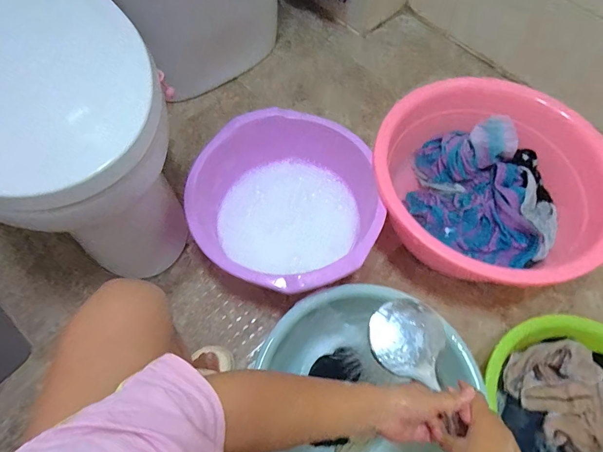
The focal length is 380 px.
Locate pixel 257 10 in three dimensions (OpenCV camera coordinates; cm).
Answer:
(-10.3, -50.4, 88.3)

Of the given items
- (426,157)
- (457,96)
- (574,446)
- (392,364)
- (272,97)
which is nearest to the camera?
(392,364)

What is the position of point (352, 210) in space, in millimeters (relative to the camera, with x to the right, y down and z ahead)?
(114, -35, 843)

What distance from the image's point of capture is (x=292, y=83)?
105.6cm

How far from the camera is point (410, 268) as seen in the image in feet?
2.814

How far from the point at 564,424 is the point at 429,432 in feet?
1.201

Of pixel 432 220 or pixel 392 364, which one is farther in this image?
pixel 432 220

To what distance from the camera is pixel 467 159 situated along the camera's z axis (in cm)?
83.8

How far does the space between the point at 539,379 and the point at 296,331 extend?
45.3 centimetres

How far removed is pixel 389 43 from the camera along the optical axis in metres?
1.113

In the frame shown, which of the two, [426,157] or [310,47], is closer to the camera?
[426,157]

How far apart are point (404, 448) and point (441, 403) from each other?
299 millimetres

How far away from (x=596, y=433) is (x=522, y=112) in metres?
0.602

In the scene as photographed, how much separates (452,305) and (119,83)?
3.217 ft

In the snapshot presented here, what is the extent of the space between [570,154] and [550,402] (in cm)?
47.4

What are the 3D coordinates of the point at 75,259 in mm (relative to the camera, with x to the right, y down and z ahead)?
(-459, 68, 768)

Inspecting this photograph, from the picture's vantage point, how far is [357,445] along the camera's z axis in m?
0.656

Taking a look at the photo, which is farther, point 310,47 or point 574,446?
point 310,47

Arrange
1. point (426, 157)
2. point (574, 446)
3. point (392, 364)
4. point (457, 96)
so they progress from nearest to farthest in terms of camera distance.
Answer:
point (392, 364) → point (574, 446) → point (457, 96) → point (426, 157)

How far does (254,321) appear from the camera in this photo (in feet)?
2.611

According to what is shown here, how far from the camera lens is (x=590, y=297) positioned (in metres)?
0.794

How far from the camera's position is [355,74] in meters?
1.072

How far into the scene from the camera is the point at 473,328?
2.498 ft
